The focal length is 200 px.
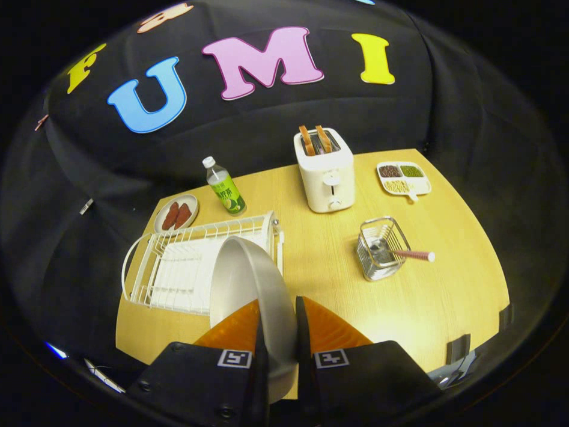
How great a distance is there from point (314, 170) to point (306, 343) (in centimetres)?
36.4

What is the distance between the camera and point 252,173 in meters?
0.784

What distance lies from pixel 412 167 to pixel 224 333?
0.662 m

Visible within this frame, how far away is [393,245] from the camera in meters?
0.336

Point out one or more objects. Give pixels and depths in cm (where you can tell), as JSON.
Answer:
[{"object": "plate", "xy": [245, 281]}, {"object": "wooden table", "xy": [437, 299], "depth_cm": 25.4}, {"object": "spoon", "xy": [412, 255], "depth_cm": 24.8}, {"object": "rack", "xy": [179, 269], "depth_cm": 45.4}]

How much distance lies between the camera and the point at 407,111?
0.592 meters

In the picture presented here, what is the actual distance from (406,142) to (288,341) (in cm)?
94.2

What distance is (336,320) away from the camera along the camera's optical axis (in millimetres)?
97

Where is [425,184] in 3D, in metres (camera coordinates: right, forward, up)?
(0.405, 0.456, 0.100)

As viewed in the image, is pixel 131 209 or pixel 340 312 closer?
pixel 340 312

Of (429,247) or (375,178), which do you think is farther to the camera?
(375,178)

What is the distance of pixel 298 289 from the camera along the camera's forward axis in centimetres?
36.0

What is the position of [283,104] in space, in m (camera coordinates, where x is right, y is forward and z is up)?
(-0.003, 0.577, 0.426)

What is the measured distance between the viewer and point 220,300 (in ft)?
0.682

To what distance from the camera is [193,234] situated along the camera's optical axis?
0.535m

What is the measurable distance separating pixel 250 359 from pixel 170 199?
0.853 meters

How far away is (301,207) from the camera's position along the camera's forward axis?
1.720 ft

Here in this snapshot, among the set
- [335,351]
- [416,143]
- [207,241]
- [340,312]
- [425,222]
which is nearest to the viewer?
[335,351]
